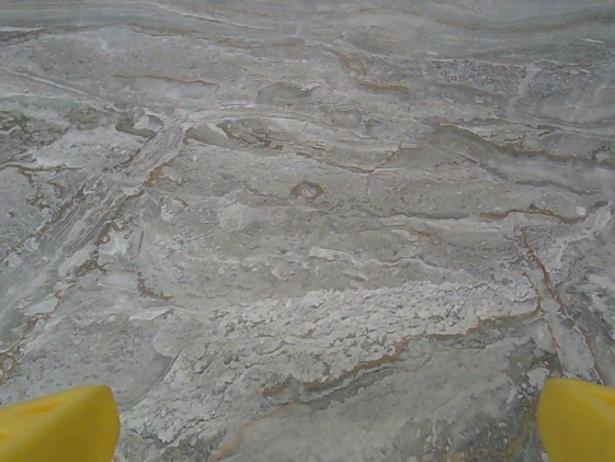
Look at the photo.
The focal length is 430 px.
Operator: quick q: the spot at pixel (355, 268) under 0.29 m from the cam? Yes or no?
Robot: Yes
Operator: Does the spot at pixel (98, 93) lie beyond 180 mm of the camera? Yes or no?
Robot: Yes
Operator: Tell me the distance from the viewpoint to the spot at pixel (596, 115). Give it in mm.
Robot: 228 mm
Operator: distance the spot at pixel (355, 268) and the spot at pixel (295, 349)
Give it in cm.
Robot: 4 cm
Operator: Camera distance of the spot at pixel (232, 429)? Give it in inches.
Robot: 5 in
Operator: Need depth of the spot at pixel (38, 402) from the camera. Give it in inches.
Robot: 3 in
